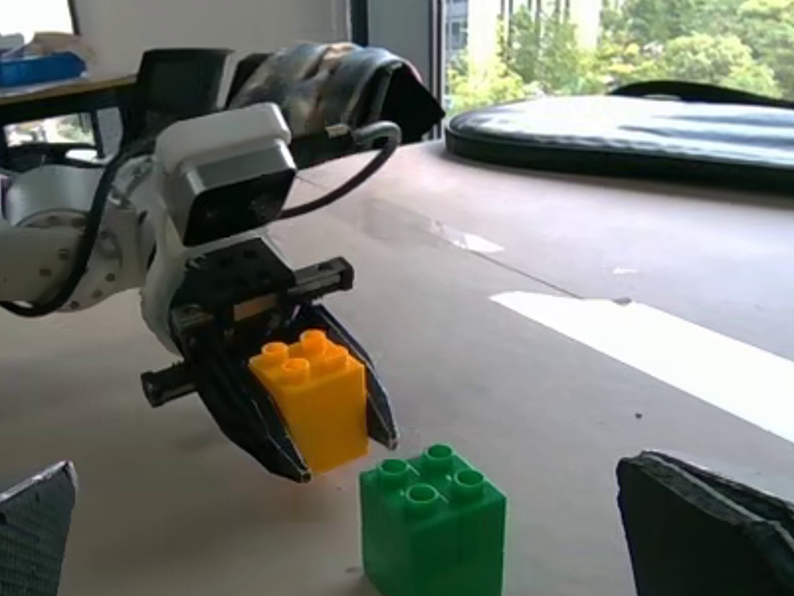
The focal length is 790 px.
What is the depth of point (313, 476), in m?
0.302
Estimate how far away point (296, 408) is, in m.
0.274
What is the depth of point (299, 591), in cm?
24.8
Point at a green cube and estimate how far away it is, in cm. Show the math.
Pixel: (432, 509)
Opposite edges: (362, 540), (503, 534)
Apparent size = sqrt((503 - 362)**2 + (540 - 534)**2) = 141 px
Physical size ~ 4.2 cm
Distance from the camera = focal length * physical size / apparent size = 790 * 4.2 / 141 = 23.5 cm
